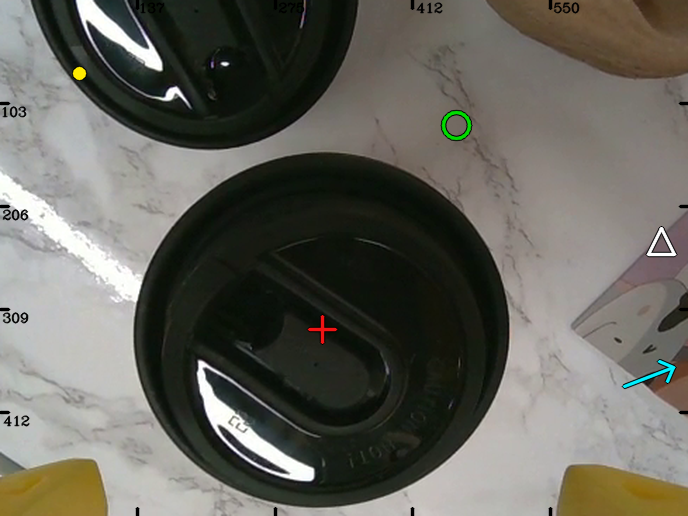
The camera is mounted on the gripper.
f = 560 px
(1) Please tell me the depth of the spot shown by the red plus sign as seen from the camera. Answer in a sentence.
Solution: From where the picture was taken, the spot shown by the red plus sign is about 116 mm away.
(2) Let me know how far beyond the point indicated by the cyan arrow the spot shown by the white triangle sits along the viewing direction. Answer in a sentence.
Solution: The distance from the camera to the spot shown by the white triangle exceeds that to the point indicated by the cyan arrow by 53 mm.
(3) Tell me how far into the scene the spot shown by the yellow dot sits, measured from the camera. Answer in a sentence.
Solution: The distance from the camera to the spot shown by the yellow dot is 152 mm.
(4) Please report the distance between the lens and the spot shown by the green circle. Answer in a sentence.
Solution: The spot shown by the green circle sits 229 mm from the camera.
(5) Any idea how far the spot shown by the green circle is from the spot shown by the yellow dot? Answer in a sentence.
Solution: The spot shown by the yellow dot lies at a distance from the spot shown by the green circle of about 142 mm.
